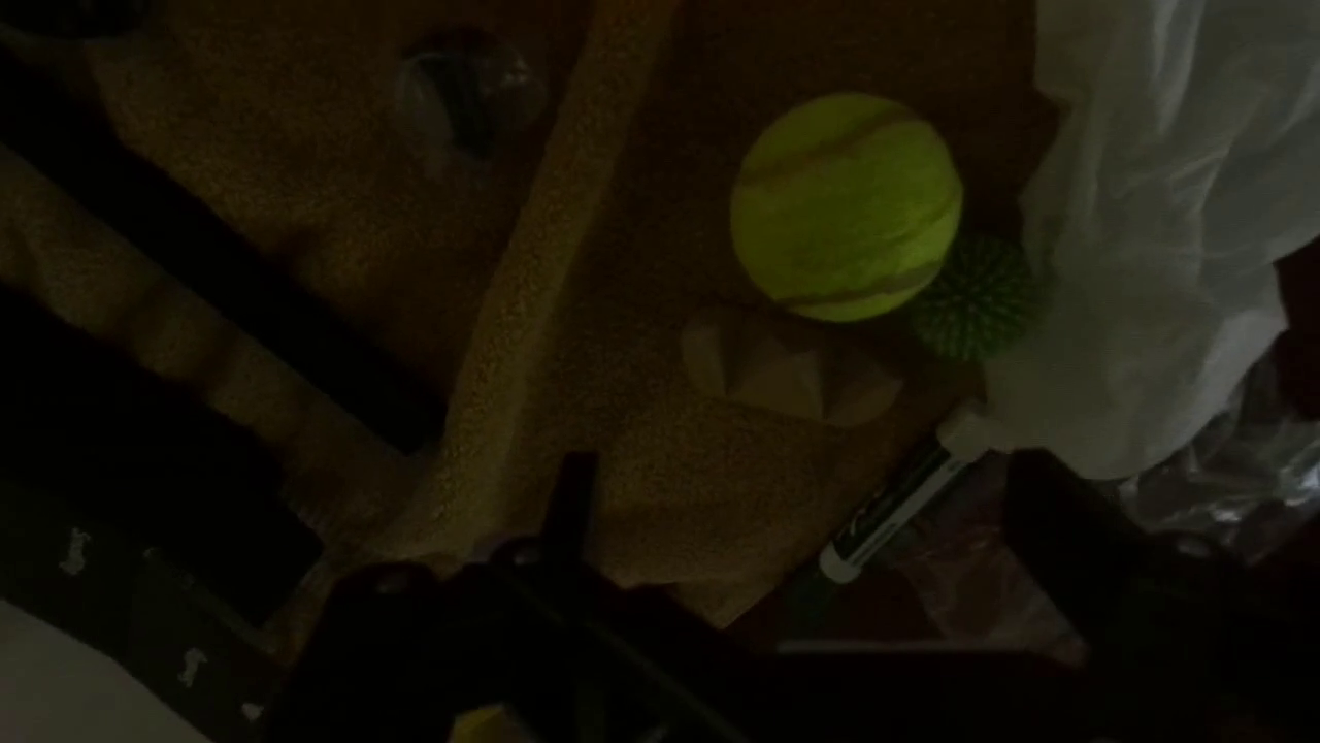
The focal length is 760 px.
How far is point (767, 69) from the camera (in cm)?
22.5
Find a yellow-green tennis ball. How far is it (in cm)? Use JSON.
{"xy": [846, 206], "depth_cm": 18.8}
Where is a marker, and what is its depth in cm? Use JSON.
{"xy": [908, 494], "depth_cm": 27.6}
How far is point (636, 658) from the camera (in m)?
0.085
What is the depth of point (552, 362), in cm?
27.9
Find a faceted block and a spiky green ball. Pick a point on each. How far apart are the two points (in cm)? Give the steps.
Faceted block: at (789, 366), depth: about 24.9 cm
Spiky green ball: at (975, 299), depth: about 22.5 cm
Difference across the image: about 5.5 cm
Depth difference = 24.9 - 22.5 = 2.4 cm
Straight-line distance = sqrt(difference across the image^2 + depth difference^2) = sqrt(5.5^2 + 2.4^2) = 6.0 cm
